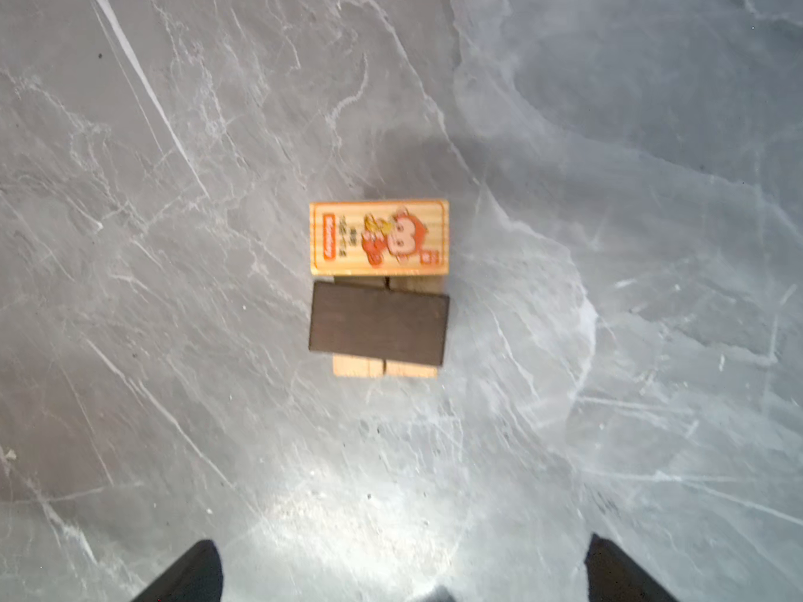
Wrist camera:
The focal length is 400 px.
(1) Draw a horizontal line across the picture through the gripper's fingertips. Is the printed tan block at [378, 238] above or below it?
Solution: Above
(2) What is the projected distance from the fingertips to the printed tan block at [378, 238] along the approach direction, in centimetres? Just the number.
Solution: 10.6
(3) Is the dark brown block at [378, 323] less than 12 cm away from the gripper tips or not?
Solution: Yes
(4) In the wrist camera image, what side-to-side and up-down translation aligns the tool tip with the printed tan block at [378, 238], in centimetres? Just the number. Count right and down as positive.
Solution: -0.9, -4.6
